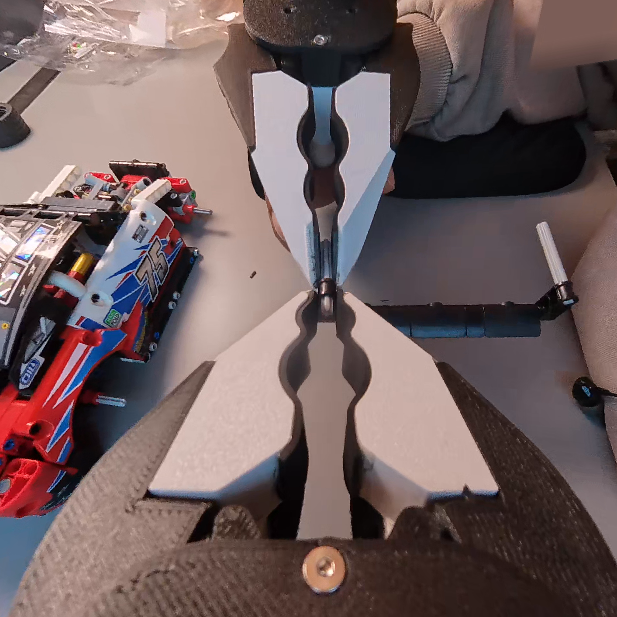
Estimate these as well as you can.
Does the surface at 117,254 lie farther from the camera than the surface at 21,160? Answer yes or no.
no

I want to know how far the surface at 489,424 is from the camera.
0.074 m

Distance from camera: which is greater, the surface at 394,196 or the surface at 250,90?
the surface at 394,196

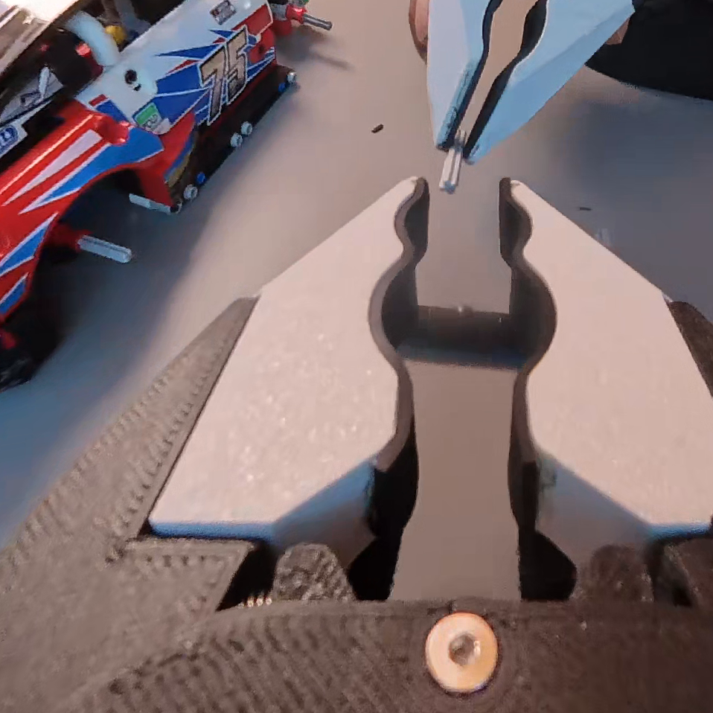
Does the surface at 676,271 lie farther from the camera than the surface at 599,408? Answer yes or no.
yes

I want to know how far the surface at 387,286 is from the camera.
0.098 m

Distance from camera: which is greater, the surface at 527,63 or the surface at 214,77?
the surface at 214,77

